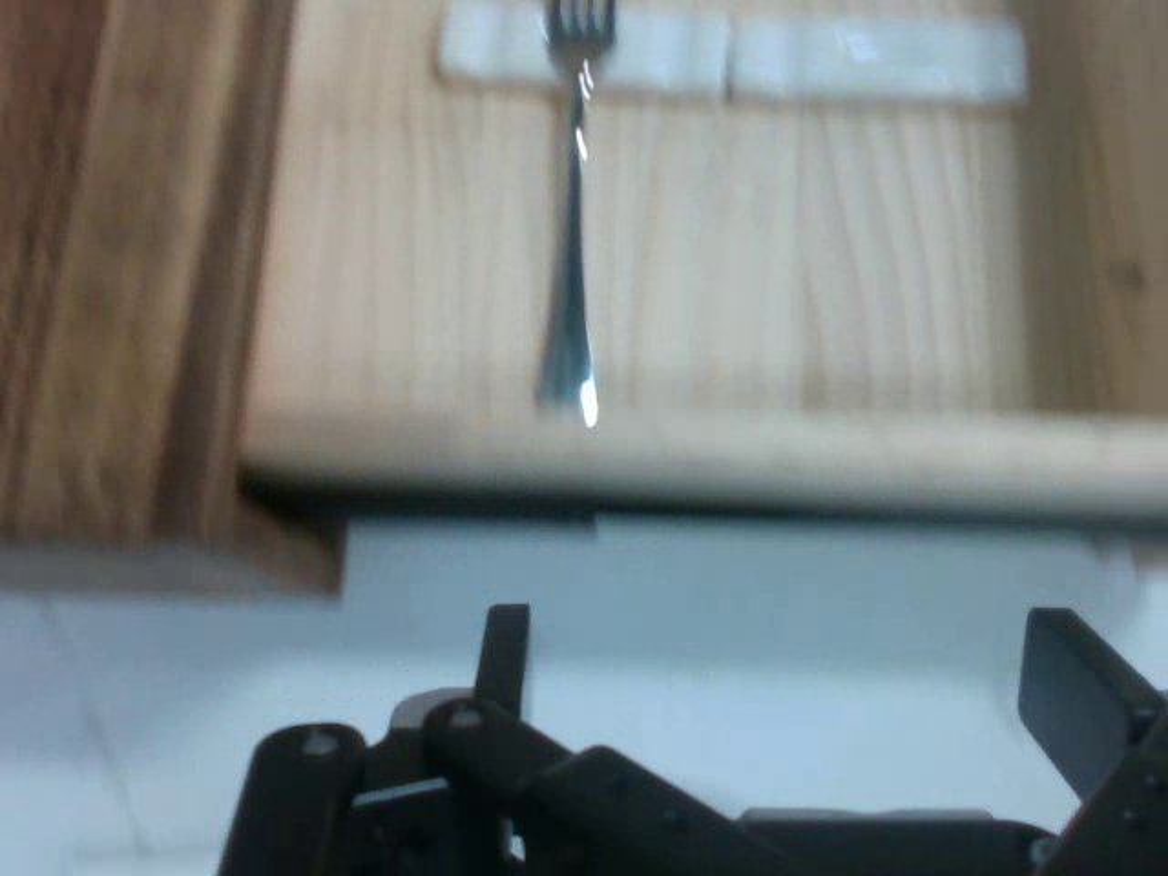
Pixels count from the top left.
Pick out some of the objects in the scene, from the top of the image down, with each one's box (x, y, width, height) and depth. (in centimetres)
1. silver fork: [538, 0, 79, 427]; 44.0 cm
2. wooden drawer: [245, 0, 923, 522]; 41.7 cm

